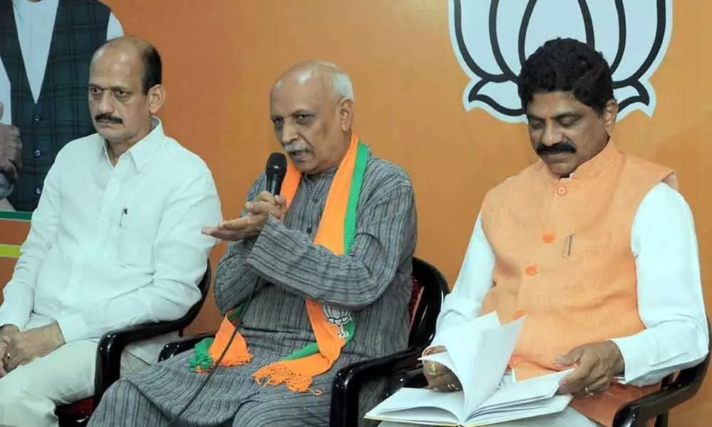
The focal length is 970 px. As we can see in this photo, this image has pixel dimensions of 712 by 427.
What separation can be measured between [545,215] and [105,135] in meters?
1.68

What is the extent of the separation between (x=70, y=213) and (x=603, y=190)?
1962mm

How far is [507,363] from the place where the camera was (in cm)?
239

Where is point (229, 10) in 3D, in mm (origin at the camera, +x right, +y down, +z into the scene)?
(-544, -874, 4180)

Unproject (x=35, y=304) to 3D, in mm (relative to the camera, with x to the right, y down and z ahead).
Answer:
(-1161, 329, 3525)

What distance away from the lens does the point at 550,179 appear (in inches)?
109

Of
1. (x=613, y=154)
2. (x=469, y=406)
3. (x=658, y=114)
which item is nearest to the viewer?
(x=469, y=406)

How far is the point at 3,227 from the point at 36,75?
760 millimetres

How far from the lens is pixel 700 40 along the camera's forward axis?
321 centimetres

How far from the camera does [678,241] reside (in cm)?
250

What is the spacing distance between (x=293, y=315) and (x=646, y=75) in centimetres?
145

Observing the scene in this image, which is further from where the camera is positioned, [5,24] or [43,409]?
[5,24]

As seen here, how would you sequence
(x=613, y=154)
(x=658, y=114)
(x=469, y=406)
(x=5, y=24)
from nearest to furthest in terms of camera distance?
(x=469, y=406)
(x=613, y=154)
(x=658, y=114)
(x=5, y=24)

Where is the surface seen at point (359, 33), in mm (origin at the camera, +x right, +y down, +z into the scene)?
(16, -715, 3852)

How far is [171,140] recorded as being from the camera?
11.8 feet

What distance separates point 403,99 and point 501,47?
444 millimetres

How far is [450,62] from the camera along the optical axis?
3.65 metres

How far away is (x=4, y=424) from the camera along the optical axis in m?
3.05

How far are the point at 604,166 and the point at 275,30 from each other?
1844mm

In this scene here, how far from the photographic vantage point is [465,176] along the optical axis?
3645 mm

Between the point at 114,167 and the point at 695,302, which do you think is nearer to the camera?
the point at 695,302

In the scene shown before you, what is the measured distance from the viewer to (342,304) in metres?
2.80

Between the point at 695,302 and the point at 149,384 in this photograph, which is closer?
the point at 695,302
